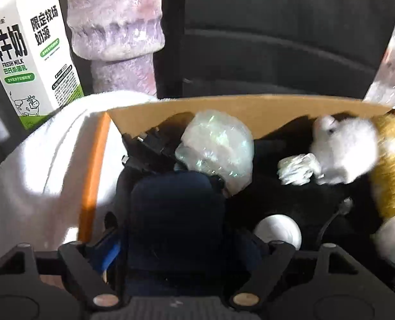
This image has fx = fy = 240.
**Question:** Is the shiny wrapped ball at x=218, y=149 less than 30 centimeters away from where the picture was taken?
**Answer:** Yes.

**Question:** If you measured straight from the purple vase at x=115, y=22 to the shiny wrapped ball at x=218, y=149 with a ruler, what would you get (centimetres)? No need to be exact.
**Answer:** ~17 centimeters.

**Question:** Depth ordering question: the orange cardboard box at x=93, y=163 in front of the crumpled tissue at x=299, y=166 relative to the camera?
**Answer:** Yes.

